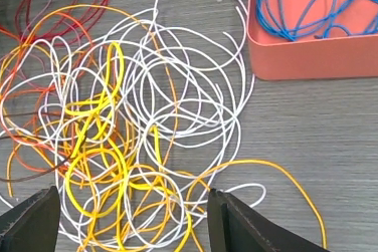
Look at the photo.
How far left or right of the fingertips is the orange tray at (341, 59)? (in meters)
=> Maybe 0.147 m right.
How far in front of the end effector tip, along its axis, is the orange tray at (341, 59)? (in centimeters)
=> Estimated 15.4 cm.
